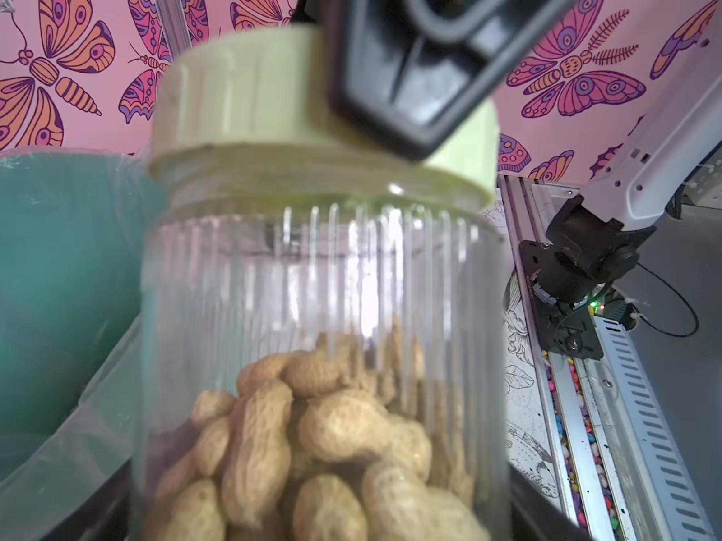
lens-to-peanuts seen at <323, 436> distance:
0.051m
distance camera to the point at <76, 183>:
0.217m
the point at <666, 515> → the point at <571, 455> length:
0.080m
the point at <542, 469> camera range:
0.356m
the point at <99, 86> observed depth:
0.461m
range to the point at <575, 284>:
0.452m
